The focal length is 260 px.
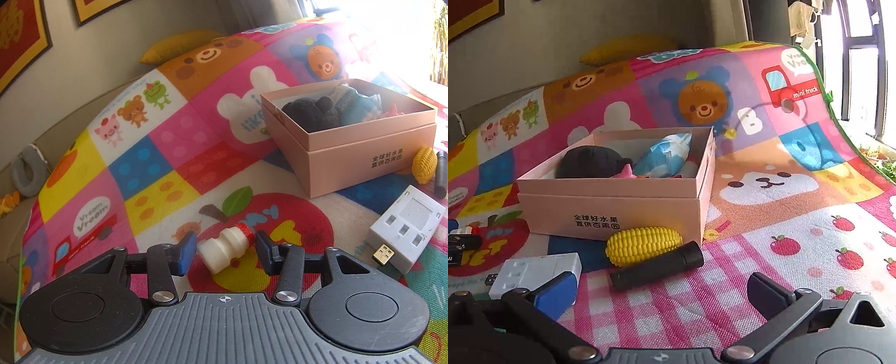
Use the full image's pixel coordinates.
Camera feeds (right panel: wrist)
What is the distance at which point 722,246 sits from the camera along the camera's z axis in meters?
0.240

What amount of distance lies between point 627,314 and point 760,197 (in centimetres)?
21.8

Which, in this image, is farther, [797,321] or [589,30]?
[589,30]

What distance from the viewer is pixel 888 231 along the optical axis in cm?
24.2

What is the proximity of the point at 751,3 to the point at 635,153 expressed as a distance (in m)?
0.806

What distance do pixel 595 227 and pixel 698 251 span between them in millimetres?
108

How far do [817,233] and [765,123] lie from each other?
0.869ft

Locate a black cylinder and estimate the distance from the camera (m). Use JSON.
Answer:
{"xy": [657, 265], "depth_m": 0.199}

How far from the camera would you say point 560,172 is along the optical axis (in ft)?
1.074

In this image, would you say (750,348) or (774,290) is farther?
(774,290)

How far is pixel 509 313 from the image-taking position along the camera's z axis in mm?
67

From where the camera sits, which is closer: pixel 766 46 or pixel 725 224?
pixel 725 224

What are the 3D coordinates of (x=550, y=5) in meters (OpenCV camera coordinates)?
(-0.626, -0.967, 1.096)

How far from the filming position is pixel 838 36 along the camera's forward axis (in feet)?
7.475

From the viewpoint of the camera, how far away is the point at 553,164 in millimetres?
325

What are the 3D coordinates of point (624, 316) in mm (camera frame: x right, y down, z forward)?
(-34, 95, 172)

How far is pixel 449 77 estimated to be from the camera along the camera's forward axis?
3.905 ft

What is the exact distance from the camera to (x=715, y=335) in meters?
0.151

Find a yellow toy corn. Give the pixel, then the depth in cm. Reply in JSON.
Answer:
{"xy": [642, 245], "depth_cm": 21.4}
